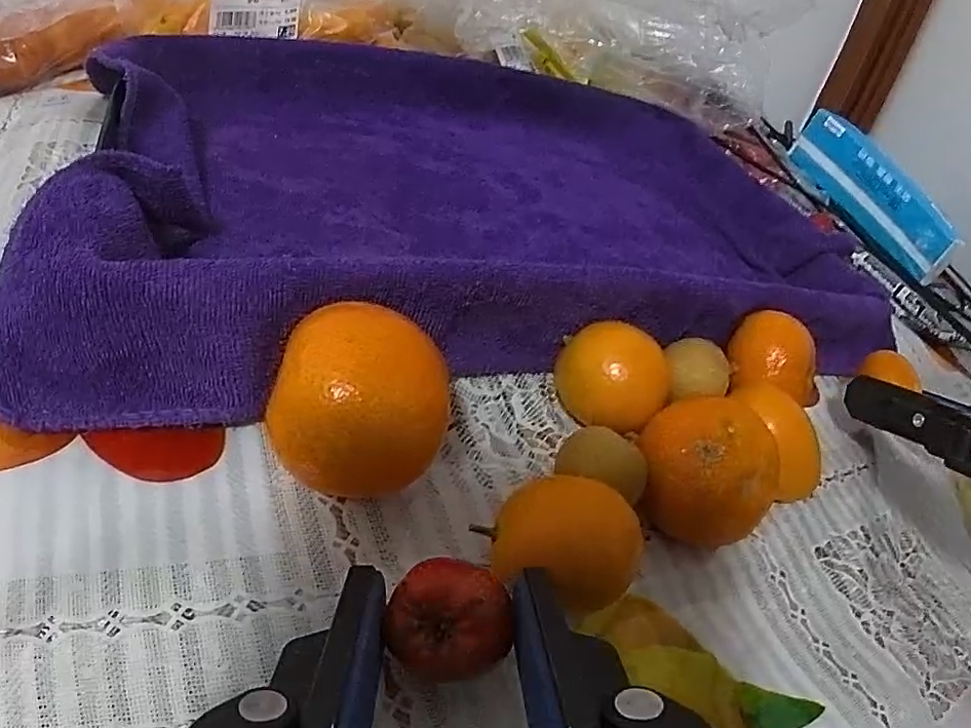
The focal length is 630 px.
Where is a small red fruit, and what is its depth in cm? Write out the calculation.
Pixel: (449, 617)
Opposite edges: (448, 558), (448, 682)
Size in the image = 682 - 558 = 124 px
True size ≈ 2.4 cm
Depth = focal length × true size / size in the image = 630 × 2.4 / 124 = 12.2 cm
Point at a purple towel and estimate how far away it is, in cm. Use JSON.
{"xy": [418, 204], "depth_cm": 24.2}
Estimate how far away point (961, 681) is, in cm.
15.3
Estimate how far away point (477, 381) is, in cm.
18.8
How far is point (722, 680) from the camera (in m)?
0.139
